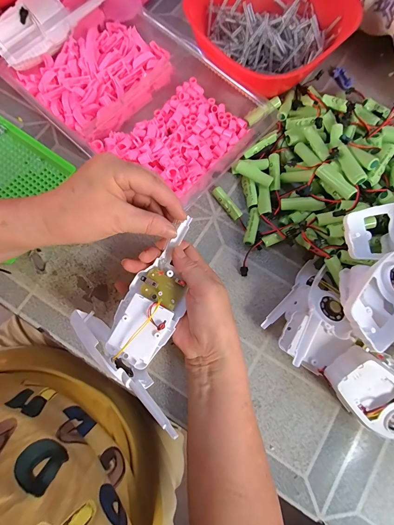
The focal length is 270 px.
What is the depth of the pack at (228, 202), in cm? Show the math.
Edge pixels: (213, 188), (239, 218)
Real span ~ 5.3 cm
Apparent span = sqrt((239 - 213)**2 + (218 - 188)**2) = 40 px
Distance from the camera = focal length * real span / apparent span = 270 * 5.3 / 40 = 35.8 cm
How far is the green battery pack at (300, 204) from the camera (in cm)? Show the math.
Edge pixels: (280, 204), (325, 204)
Real span ~ 5.5 cm
Apparent span = 325 - 280 = 45 px
Distance from the camera = focal length * real span / apparent span = 270 * 5.5 / 45 = 33.0 cm
